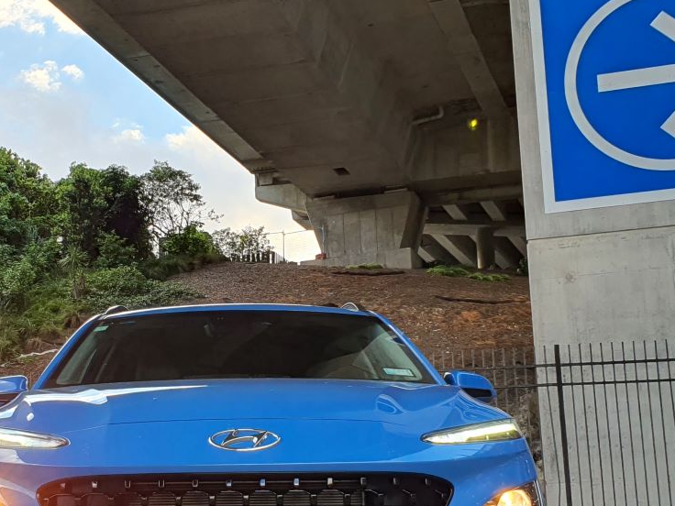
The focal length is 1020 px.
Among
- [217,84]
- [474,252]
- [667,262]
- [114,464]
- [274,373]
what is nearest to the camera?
[114,464]

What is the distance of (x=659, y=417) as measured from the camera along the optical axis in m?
10.4

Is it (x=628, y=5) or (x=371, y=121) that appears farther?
(x=371, y=121)

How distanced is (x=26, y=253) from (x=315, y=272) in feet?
33.7

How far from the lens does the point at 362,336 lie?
478cm

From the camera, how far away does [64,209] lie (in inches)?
1385

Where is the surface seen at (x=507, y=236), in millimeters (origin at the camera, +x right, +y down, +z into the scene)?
(8533, -757, 53131)

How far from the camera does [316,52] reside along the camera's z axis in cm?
2560

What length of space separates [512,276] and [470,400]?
3198 centimetres

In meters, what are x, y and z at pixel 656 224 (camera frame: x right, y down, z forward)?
(3.14, -0.27, 10.54)

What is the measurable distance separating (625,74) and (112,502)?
8.86 meters

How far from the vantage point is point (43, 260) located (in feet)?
98.0

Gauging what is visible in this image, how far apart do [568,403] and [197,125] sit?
943 inches

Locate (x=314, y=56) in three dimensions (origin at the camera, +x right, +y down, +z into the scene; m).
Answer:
(-0.61, -4.80, 25.48)

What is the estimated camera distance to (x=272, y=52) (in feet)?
82.0

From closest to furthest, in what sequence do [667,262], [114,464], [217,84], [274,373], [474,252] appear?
1. [114,464]
2. [274,373]
3. [667,262]
4. [217,84]
5. [474,252]

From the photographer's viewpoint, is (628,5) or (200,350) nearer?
(200,350)

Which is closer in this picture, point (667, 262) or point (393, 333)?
point (393, 333)

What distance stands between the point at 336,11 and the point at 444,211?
68.4 ft

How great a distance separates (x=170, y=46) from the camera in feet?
80.7

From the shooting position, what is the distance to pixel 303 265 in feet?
126

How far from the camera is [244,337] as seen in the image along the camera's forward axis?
4.57 metres

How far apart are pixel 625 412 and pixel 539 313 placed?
1296 mm
